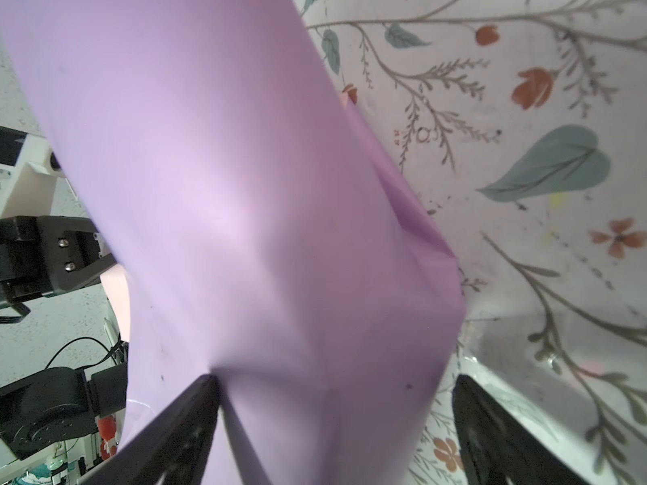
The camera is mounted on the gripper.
**Question:** At what distance from the camera does the point at (x=58, y=245) appear?
**Answer:** The point at (x=58, y=245) appears at a camera distance of 25.5 centimetres.

**Question:** At what distance from the camera does the point at (x=216, y=363) appear?
**Answer:** The point at (x=216, y=363) appears at a camera distance of 9.6 centimetres.

**Question:** At what distance from the camera does the point at (x=541, y=45) appear?
**Answer:** The point at (x=541, y=45) appears at a camera distance of 8.1 centimetres.

**Question:** At what distance from the camera does the point at (x=171, y=446) appear?
**Answer:** The point at (x=171, y=446) appears at a camera distance of 7.2 centimetres.

**Question:** At what distance from the camera does the point at (x=205, y=438) appear?
**Answer:** The point at (x=205, y=438) appears at a camera distance of 9.0 centimetres.

